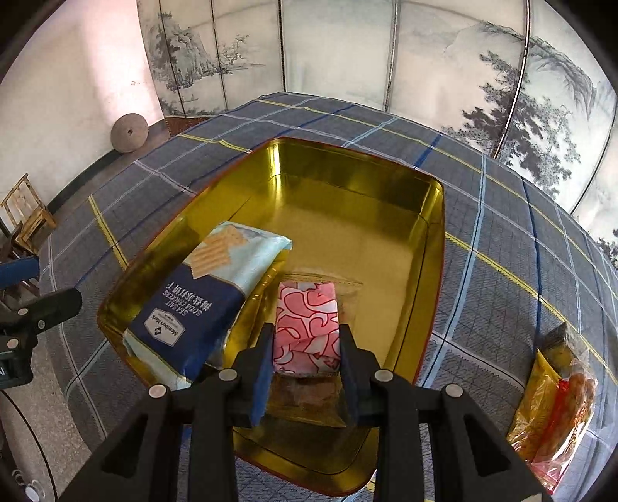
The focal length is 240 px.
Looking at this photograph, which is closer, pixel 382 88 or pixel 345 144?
pixel 345 144

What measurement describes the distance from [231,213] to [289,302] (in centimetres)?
13.0

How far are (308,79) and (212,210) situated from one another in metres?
1.035

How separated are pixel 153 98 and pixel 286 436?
3.226 meters

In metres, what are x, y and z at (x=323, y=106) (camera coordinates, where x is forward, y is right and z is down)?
(0.436, 0.042, -0.355)

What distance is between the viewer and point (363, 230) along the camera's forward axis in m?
0.205

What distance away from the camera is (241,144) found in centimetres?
31.8

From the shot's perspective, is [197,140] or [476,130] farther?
[476,130]

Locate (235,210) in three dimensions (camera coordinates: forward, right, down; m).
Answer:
(0.214, -0.065, -0.053)

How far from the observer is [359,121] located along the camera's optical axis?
14.92 inches

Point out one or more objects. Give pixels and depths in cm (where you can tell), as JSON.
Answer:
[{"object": "gold tin", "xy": [433, 247]}, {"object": "pink snack pack", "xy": [306, 324], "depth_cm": 10.9}]

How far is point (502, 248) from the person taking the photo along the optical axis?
0.195 meters

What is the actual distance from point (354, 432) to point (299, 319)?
0.079 m

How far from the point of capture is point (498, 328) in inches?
5.69

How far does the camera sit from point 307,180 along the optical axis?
9.64 inches

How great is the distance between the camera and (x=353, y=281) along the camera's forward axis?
0.565 feet

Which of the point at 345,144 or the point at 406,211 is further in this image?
the point at 345,144

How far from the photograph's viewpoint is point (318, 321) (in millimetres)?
110
